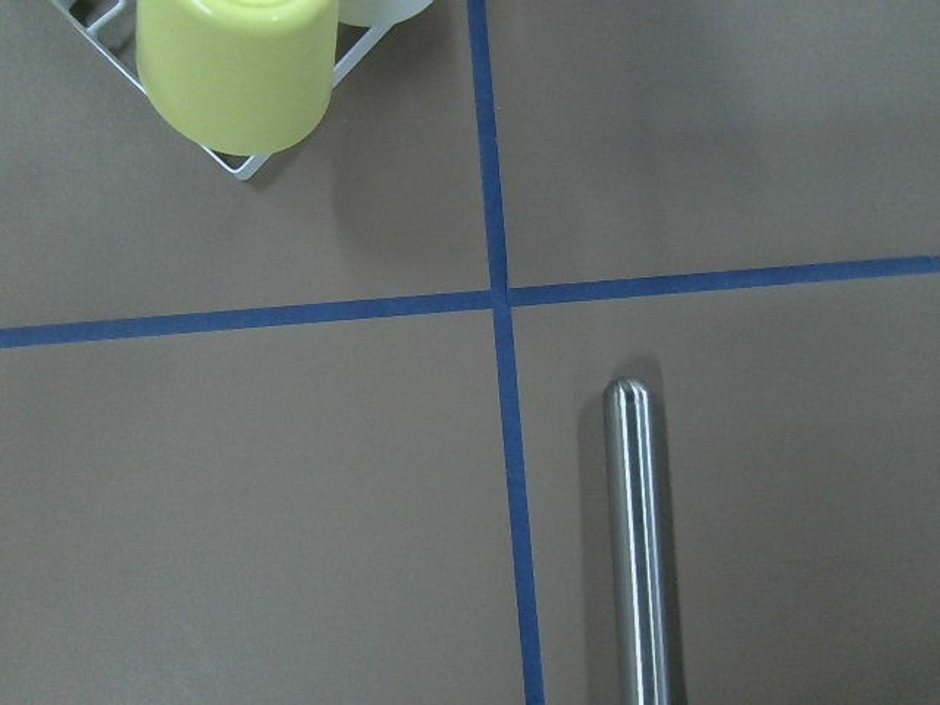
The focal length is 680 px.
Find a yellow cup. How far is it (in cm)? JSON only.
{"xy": [237, 72], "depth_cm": 22.7}
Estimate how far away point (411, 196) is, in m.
0.359
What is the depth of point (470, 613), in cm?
35.6
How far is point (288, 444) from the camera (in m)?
0.355
